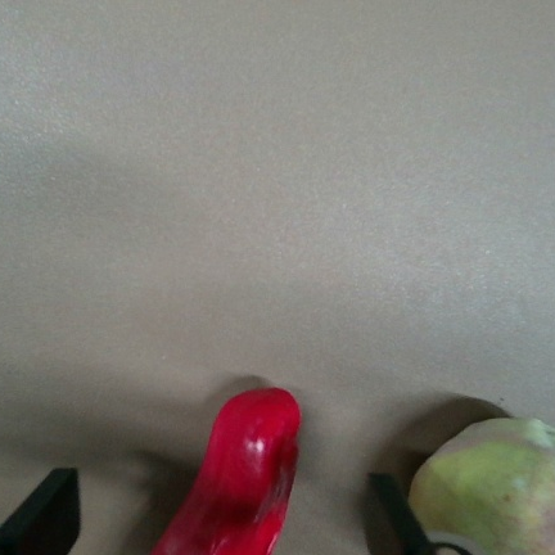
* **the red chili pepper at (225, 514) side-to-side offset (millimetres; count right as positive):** +2
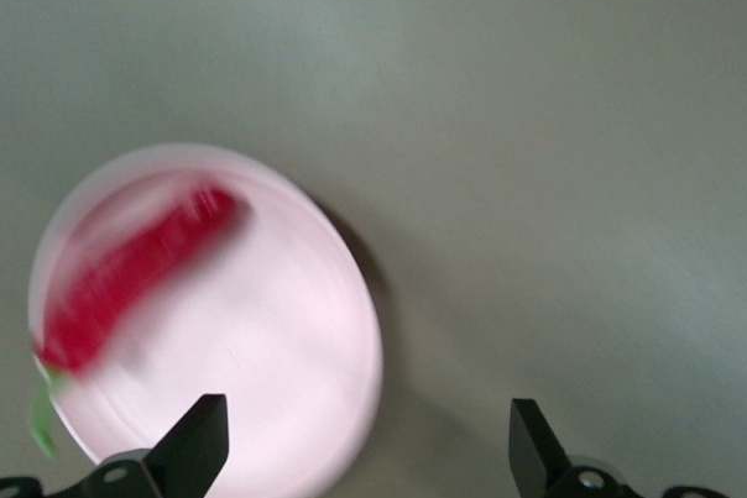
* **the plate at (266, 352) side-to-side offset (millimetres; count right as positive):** -64
